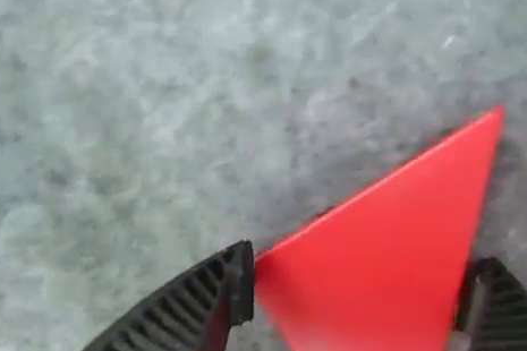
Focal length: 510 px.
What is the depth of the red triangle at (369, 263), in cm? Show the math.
True span ≈ 3.9 cm
Edges: (281, 241), (458, 285)
Span in pixels = √((458 − 281)² + (285 − 241)²) = 182 px
Depth = focal length × true span ÷ span in pixels = 510 × 3.9 ÷ 182 = 10.9 cm
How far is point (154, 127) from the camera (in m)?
0.127
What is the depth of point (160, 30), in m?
0.122
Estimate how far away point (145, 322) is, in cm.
9.5
